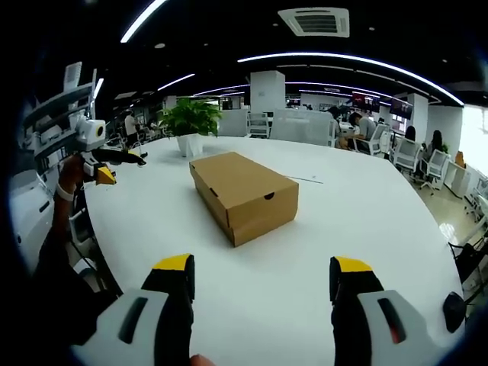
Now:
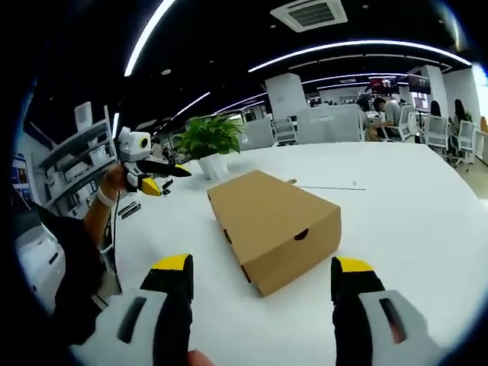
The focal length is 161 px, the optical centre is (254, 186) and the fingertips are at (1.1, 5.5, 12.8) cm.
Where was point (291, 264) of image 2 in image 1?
[259, 220]
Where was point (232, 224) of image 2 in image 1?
[217, 184]
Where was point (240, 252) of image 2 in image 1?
[224, 201]
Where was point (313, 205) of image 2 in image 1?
[277, 179]
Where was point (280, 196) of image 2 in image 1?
[253, 171]
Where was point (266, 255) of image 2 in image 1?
[244, 205]
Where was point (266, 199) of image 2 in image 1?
[242, 171]
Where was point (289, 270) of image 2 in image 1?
[257, 225]
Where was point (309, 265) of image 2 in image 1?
[272, 227]
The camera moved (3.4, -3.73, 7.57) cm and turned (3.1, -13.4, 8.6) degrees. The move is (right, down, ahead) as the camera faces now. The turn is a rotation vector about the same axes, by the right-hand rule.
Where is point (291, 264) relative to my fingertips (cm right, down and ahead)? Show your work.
Same point in image 1: (259, 220)
Lens distortion: too large to triangulate
Depth by eye ≈ 19.7 cm
Right of the camera ≈ 5.1 cm
Down from the camera ≈ 10.7 cm
From the fingertips = (right, down, depth) - fingertips = (5.1, 10.7, 19.7) - (1.1, 5.5, 12.8) = (4.0, 5.2, 6.9) cm
Between the fingers? no
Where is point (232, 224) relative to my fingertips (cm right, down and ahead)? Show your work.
Same point in image 1: (217, 184)
Lens distortion: small
Corrected for the turn = (217, 184) rotated by (-3.1, 13.4, -8.6) degrees = (256, 195)
Parallax in y = 195 - 224 = -29 px
Pixels from centre = 195 - 186 = 9 px
Depth = (focal length × move down - pixels from centre × move ahead) / parallax = (161 × (-3.73) - 9 × 7.57) / (-29) = (-600.53 - 68.13) / (-29) = -668.66 / (-29) = 23.1 cm
Right of the camera ≈ -3.2 cm
Down from the camera ≈ 5.6 cm
From the fingertips = (right, down, depth) - fingertips = (-3.2, 5.6, 23.1) - (1.1, 5.5, 12.8) = (-4.3, 0.1, 10.3) cm
Between the fingers? no
